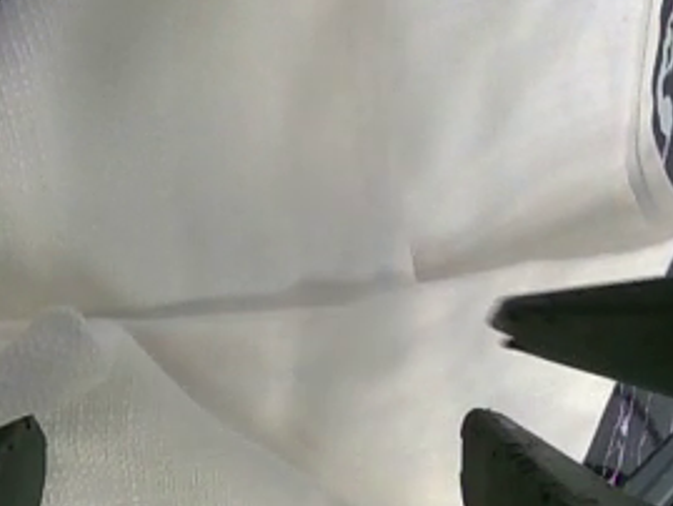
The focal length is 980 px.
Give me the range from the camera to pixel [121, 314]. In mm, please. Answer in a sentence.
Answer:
From the viewpoint of this photo, pixel [121, 314] is 163 mm away.
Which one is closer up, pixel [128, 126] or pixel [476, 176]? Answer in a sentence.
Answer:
Comparing pixel [128, 126] with pixel [476, 176], the nearer to the camera is pixel [128, 126].
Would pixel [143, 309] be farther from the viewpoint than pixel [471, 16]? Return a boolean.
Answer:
false
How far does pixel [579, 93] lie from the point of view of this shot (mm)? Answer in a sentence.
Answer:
Pixel [579, 93] appears at a camera distance of 294 mm.
